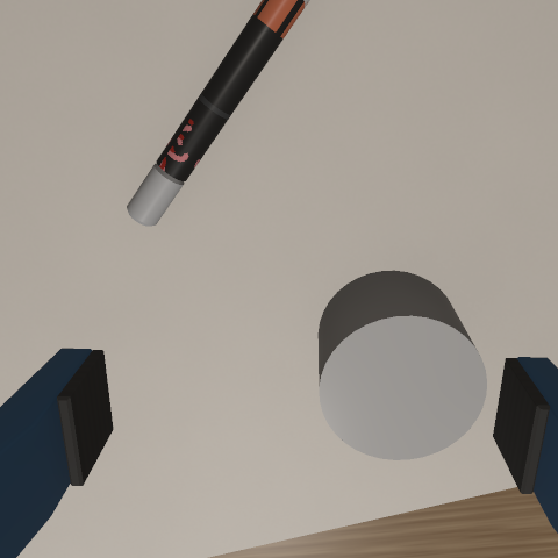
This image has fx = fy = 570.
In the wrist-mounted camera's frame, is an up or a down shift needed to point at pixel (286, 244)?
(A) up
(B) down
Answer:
(A)
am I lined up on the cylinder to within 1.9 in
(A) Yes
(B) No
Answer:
(A)
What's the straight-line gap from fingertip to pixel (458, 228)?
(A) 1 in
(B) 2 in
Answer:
(B)
